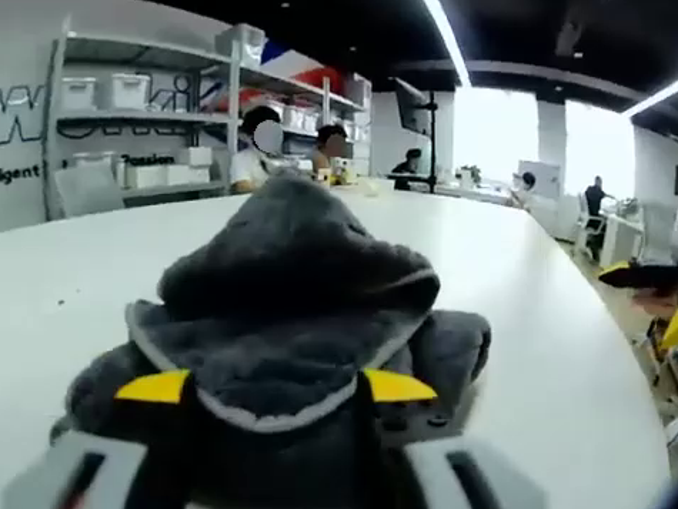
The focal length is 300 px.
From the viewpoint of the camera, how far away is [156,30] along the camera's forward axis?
1833 millimetres

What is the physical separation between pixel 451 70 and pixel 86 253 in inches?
242.95

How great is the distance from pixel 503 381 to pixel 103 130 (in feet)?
9.11

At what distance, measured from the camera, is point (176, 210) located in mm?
780

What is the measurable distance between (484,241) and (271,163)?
1.28 metres

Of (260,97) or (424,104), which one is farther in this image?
(260,97)

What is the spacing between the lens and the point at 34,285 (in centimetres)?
23.9

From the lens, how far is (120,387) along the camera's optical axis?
0.11 m

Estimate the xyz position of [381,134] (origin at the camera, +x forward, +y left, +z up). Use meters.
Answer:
(5.813, -0.949, 2.434)

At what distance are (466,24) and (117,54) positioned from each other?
14.025ft

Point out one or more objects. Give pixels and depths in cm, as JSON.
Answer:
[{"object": "towel", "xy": [296, 308], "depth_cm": 15.4}]

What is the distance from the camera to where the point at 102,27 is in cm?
135.8

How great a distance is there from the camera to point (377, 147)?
5847 millimetres

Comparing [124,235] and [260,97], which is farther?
[260,97]

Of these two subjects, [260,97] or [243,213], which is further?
[260,97]

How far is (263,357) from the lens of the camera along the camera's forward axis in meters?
0.12

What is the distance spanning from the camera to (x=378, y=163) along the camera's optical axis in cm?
587.2

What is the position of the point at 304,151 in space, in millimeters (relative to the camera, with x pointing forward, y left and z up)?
(3996, 453, 1431)
